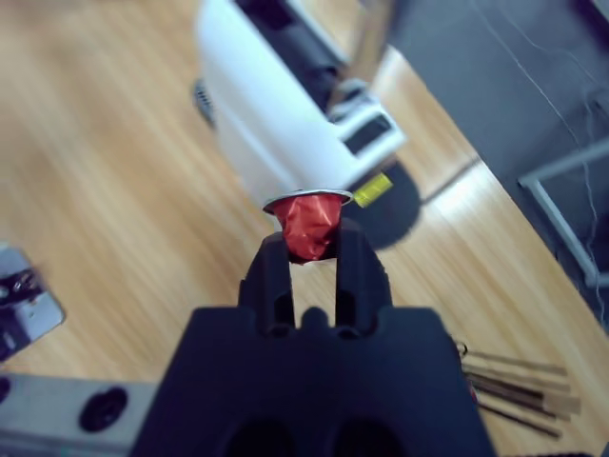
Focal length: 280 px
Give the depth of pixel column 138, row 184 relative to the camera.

Around 376mm.

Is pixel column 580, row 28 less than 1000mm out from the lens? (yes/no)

No.

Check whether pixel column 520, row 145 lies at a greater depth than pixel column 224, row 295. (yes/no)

Yes.

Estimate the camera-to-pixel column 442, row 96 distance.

1586mm from the camera.

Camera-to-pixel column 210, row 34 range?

Maybe 239mm.

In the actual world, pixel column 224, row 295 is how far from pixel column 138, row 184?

187mm or so.

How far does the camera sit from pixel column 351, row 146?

It's 223mm away.

